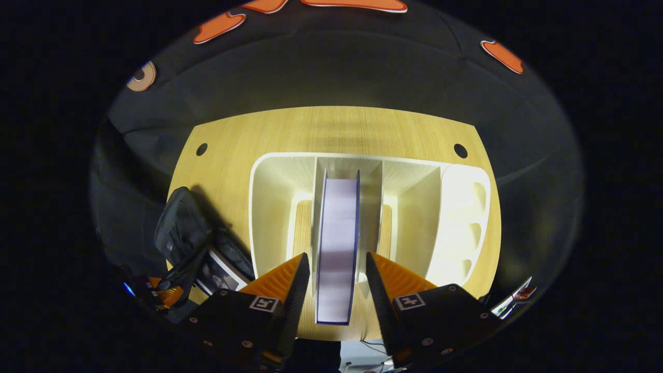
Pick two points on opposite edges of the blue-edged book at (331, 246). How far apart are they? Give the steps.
True size ≈ 3.0 cm
Edge pixels: (318, 246), (357, 248)
Size in pixels = √((357 − 318)² + (248 − 246)²) = 39 px
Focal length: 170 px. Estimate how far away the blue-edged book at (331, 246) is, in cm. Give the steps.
Distance from the camera = focal length × true size ÷ size in pixels = 170 × 3.0 ÷ 39 = 13.1 cm
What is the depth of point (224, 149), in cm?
42.8
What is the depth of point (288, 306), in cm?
7.2
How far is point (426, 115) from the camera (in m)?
0.409
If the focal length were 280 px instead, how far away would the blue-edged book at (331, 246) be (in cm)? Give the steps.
Distance from the camera = focal length × true size ÷ size in pixels = 280 × 3.0 ÷ 39 = 21.5 cm
